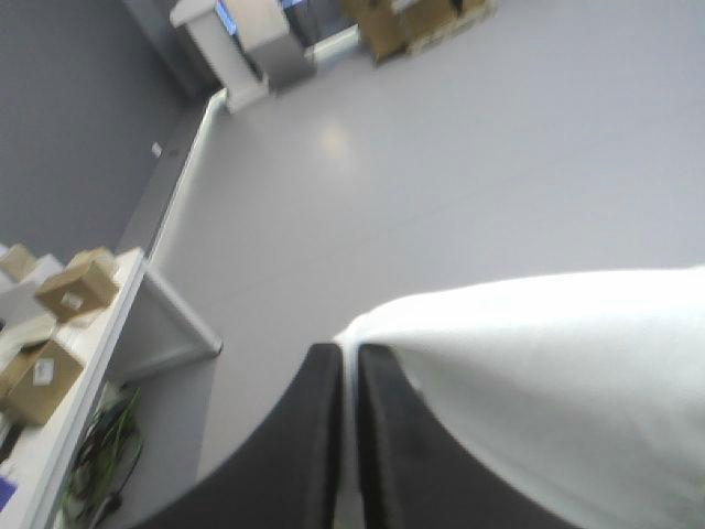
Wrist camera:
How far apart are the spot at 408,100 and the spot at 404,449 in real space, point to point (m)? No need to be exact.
Approximately 3.5 m
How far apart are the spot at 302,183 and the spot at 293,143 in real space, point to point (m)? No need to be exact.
Approximately 0.7 m
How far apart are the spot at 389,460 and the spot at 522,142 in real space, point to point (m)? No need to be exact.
Approximately 2.5 m
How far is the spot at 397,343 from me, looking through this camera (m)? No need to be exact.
Approximately 0.1 m
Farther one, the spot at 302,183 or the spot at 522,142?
The spot at 302,183
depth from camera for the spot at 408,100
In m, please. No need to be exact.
Approximately 3.4 m
